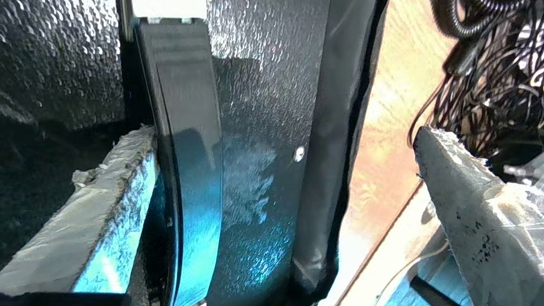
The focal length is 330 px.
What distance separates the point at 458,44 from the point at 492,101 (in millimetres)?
183

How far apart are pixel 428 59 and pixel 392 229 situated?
337 mm

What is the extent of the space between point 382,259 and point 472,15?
48.0cm

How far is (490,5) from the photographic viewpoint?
0.465m

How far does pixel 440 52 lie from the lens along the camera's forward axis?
50.5 cm

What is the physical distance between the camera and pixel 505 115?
64.9cm

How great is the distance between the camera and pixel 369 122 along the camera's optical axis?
47.8 cm

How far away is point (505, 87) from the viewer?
0.601 m

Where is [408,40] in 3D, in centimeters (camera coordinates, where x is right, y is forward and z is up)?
(18.6, 45.6, 15.3)

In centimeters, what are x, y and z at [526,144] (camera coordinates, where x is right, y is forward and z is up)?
(50.3, 66.1, 1.7)

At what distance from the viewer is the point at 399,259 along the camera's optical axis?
753 mm

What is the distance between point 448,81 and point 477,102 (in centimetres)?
11.0

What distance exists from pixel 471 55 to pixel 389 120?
0.162 m

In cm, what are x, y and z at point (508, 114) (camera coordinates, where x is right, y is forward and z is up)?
(46.0, 65.0, 7.5)

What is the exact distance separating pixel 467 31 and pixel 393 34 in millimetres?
128

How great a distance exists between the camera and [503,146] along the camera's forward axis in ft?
2.241

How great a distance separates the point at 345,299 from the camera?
0.667m

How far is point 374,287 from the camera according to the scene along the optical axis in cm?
74.3
